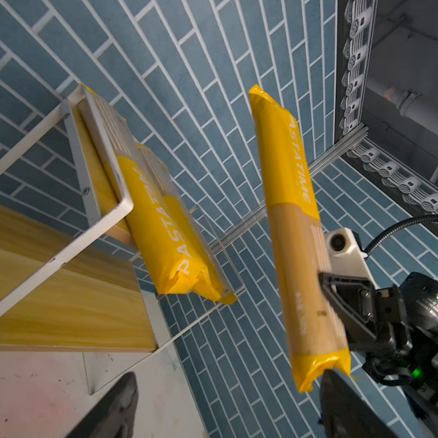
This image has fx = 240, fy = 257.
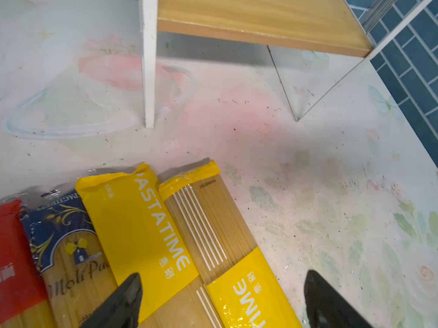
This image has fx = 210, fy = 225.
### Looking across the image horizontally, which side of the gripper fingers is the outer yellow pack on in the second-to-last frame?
right

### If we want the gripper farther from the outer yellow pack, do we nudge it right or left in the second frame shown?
right

